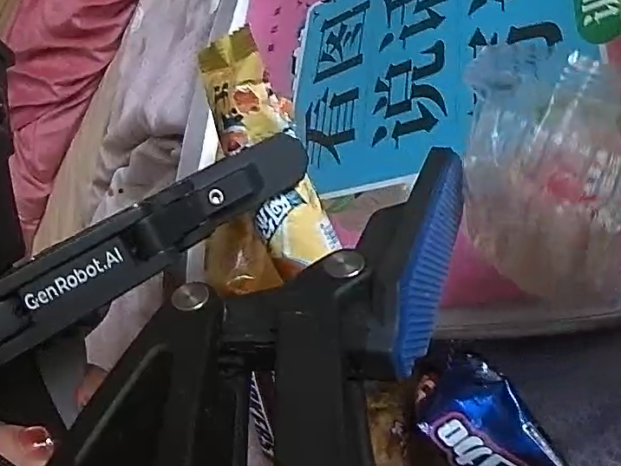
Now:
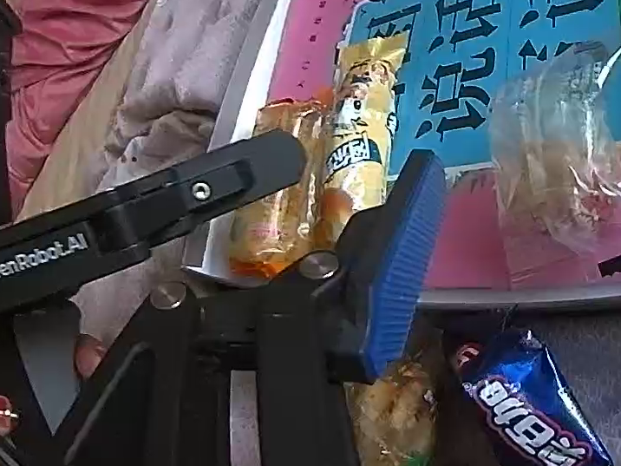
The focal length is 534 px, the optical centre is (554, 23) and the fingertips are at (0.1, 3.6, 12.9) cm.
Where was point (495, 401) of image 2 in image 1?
[455, 440]
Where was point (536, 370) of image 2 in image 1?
[497, 405]
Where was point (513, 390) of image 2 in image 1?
[473, 428]
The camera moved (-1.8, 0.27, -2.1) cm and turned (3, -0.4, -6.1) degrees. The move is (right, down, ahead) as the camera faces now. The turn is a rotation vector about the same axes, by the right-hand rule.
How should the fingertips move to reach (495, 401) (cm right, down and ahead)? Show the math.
In image 1: (455, 440)
Lens distortion: too large to triangulate
Depth ~ 11.1 cm
Right of the camera ~ -1.5 cm
Down from the camera ~ 9.6 cm
Offset = (right, down, depth) - fingertips = (-1.5, 9.6, 11.1) - (0.1, 3.6, 12.9) = (-1.6, 6.0, -1.8) cm
Between the fingers? no
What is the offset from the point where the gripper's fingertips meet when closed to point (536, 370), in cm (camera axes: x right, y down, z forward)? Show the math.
In image 1: (497, 405)
Lens distortion: too large to triangulate
Depth ~ 11.8 cm
Right of the camera ~ -0.5 cm
Down from the camera ~ 9.1 cm
Offset = (right, down, depth) - fingertips = (-0.5, 9.1, 11.8) - (0.1, 3.6, 12.9) = (-0.6, 5.5, -1.1) cm
Between the fingers? no
